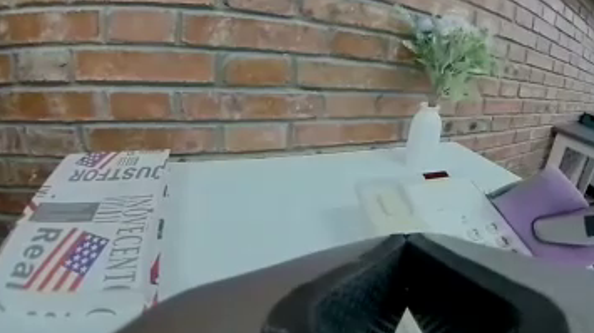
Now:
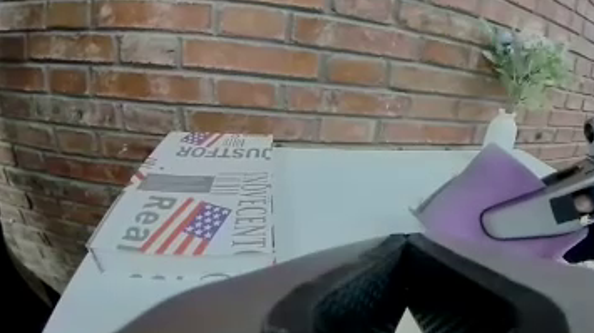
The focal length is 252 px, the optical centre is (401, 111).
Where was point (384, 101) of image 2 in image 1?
[293, 102]
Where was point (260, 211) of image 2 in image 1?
[135, 241]
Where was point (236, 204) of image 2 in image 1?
[115, 233]
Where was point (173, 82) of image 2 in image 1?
[69, 99]
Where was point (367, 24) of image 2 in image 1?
[266, 18]
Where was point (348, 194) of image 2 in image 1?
[248, 211]
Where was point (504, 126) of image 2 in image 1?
[428, 120]
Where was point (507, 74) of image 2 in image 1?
[429, 64]
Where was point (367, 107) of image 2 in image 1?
[274, 111]
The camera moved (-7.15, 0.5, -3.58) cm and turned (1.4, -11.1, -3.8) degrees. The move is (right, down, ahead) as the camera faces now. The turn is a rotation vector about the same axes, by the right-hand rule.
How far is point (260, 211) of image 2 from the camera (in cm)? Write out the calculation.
Match in image 1: (135, 241)
Lens distortion: too large to triangulate
Estimated depth ≈ 22.7 cm
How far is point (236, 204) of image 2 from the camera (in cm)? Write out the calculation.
Match in image 1: (115, 233)
Lens distortion: too large to triangulate
Estimated depth ≈ 22.6 cm
